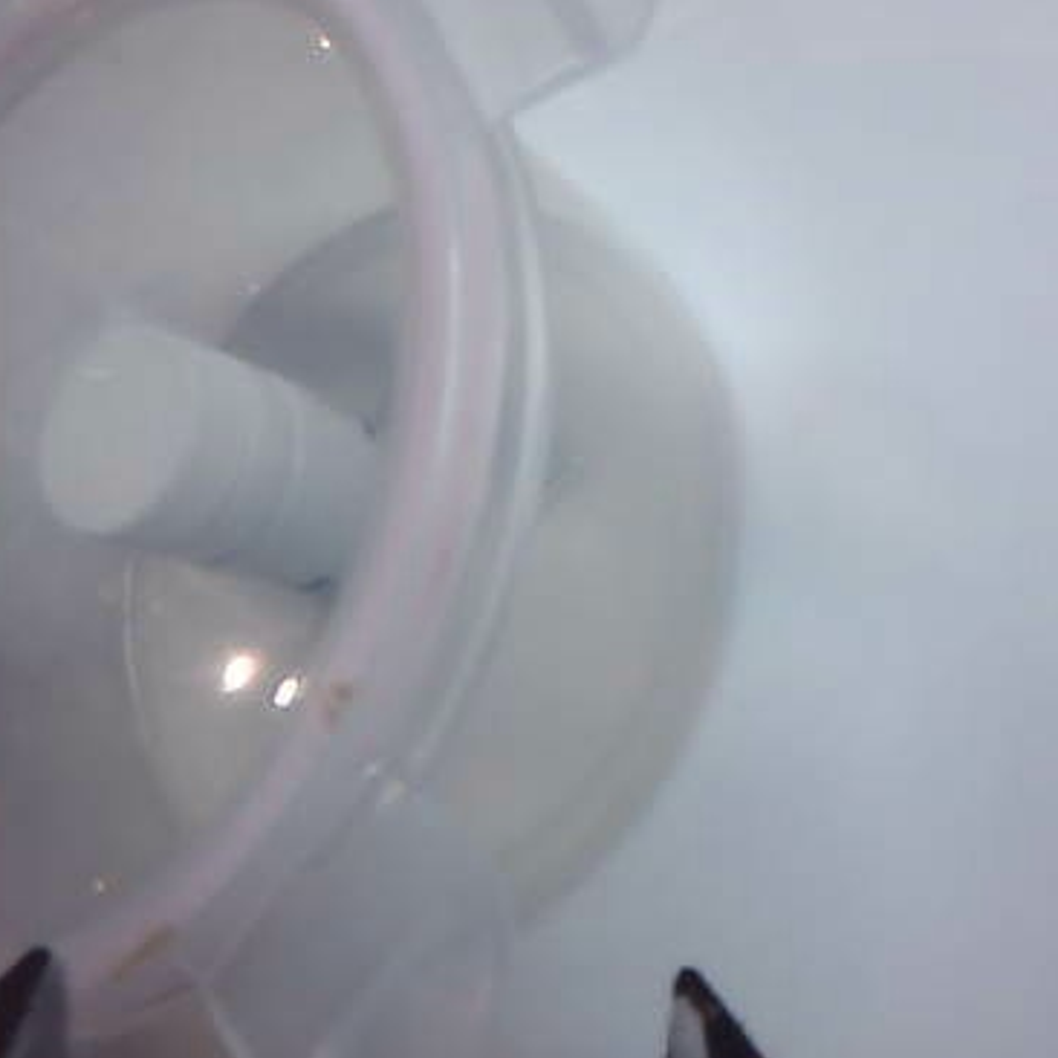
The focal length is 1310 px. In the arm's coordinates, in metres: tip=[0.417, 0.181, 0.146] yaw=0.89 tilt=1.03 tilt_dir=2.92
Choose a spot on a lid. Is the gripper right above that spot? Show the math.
Lid: at (463, 316)
Spot straight below the gripper: (905, 944)
Offset right in the picture ≈ -0.011 m
Offset up in the picture ≈ 0.062 m
Picture right, in the arm's axes = (cos(yaw), sin(yaw)) = (cos(0.89), sin(0.89)) = (0.629, 0.777)
Picture up, in the arm's axes = (-sin(yaw), cos(yaw)) = (-0.777, 0.629)
Move = offset right × picture right + offset up × picture up = -0.011 × (0.629, 0.777) + 0.062 × (-0.777, 0.629) = (-0.055, 0.030) m
Goal = tip + move = (0.417, 0.181) + (-0.055, 0.030) = (0.362, 0.211) m
Length of the move = √((-0.055)² + 0.030²) = 0.063 m
Lined up (within 0.02 m)? 0.063 ≥ 0.02, so no
